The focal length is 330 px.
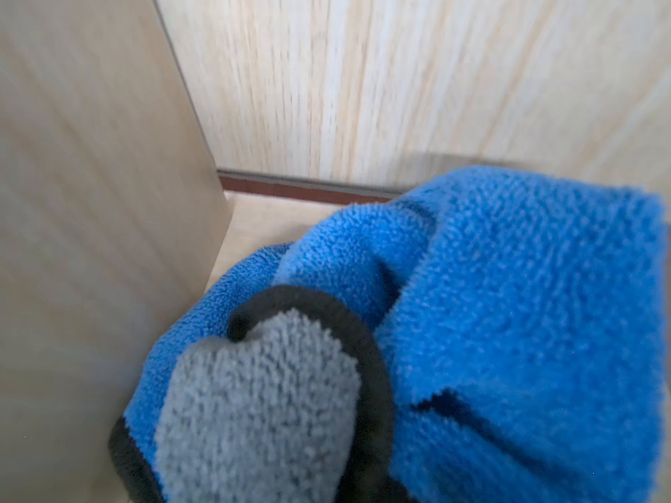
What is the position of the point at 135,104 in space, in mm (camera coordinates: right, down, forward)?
(-52, -35, 82)

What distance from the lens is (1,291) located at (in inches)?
2.20

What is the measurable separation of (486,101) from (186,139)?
0.091 metres

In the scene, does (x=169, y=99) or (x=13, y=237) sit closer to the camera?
(x=13, y=237)

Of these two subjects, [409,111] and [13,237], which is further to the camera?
[409,111]

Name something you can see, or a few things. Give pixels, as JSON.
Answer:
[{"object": "cloth", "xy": [512, 325]}]

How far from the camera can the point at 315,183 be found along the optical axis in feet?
0.438

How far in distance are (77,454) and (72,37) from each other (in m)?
0.092

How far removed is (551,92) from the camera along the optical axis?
91 millimetres

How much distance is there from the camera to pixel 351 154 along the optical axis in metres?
0.118

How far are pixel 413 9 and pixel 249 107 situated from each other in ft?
0.181

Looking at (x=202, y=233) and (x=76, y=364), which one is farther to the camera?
(x=202, y=233)

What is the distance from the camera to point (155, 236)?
0.097 meters

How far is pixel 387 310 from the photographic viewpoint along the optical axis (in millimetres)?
76

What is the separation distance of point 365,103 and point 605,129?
65 mm

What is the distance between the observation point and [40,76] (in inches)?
2.30

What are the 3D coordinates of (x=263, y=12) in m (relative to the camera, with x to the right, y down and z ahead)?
(-0.019, -0.056, 0.084)

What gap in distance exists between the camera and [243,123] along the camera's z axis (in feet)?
0.375
